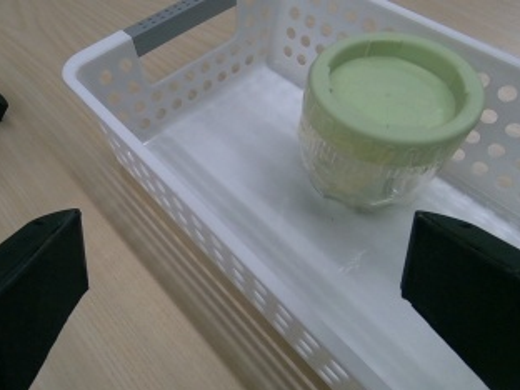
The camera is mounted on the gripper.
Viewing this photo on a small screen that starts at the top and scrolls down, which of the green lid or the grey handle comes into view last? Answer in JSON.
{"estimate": "the green lid"}
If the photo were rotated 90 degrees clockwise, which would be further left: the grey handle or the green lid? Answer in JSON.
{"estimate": "the green lid"}
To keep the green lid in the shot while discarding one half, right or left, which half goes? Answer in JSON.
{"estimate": "left"}
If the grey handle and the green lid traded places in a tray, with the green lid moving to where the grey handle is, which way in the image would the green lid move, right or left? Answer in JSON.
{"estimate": "left"}
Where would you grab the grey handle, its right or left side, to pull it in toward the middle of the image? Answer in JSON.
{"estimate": "right"}
